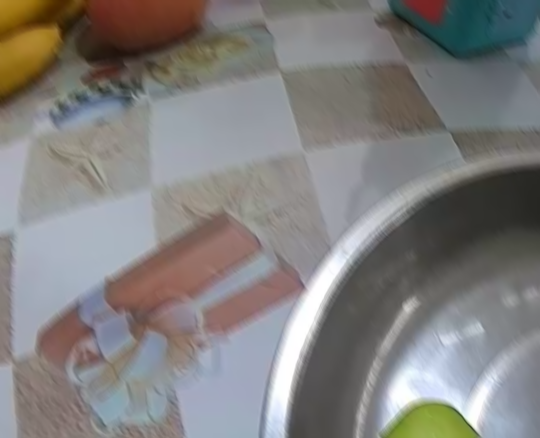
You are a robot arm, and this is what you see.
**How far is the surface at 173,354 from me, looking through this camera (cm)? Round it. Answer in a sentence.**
The camera is separated from the surface at 173,354 by 18 cm.

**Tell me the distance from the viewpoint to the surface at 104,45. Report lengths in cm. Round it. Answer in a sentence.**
In this image, the depth of the surface at 104,45 is roughly 31 cm.

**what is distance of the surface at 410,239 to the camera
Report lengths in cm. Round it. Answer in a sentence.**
Along the camera's viewing axis, the surface at 410,239 is 17 cm out.

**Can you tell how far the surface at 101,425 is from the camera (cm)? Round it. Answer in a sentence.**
Relative to the camera, the surface at 101,425 sits at a depth of 17 cm.

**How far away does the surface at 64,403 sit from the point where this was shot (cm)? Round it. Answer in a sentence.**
The range from the camera to the surface at 64,403 is 17 cm.

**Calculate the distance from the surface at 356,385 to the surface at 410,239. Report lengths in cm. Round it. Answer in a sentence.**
The real-world distance between the surface at 356,385 and the surface at 410,239 is approximately 5 cm.

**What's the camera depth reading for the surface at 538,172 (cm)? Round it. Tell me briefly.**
The scene depth at the surface at 538,172 is 18 cm.

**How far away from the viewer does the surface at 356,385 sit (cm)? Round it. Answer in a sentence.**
The z-distance from the camera to the surface at 356,385 is 15 cm.

